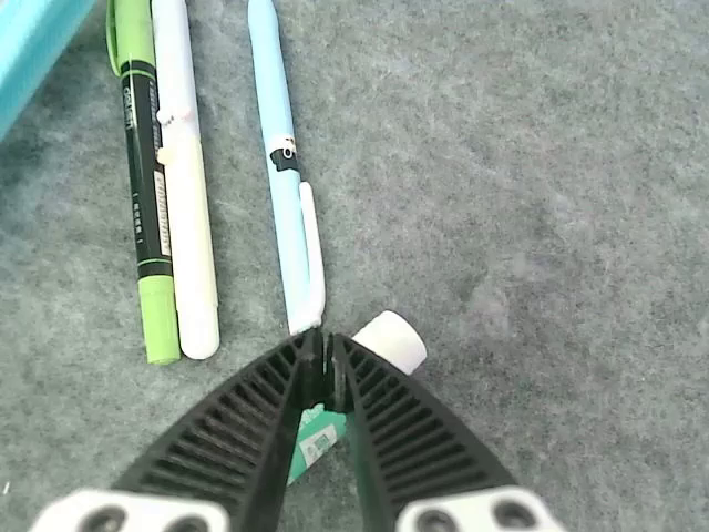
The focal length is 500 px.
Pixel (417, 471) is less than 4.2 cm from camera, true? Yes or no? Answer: No
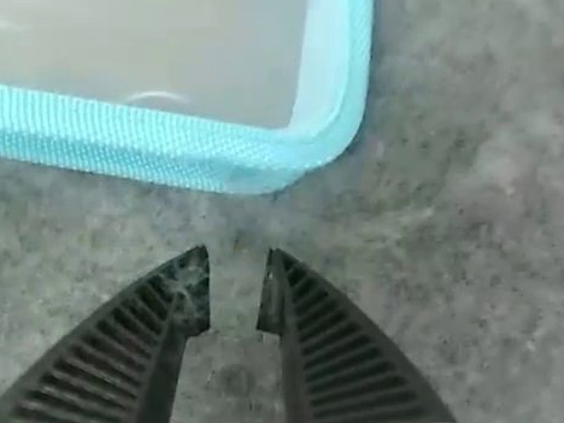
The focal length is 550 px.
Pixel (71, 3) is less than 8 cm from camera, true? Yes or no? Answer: No
